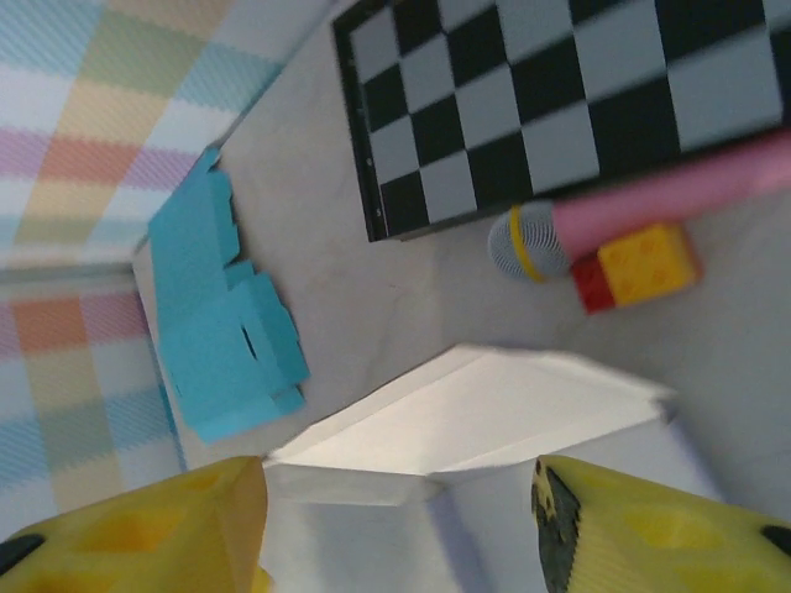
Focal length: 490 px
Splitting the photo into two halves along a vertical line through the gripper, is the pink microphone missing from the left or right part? left
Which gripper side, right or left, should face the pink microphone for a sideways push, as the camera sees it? right
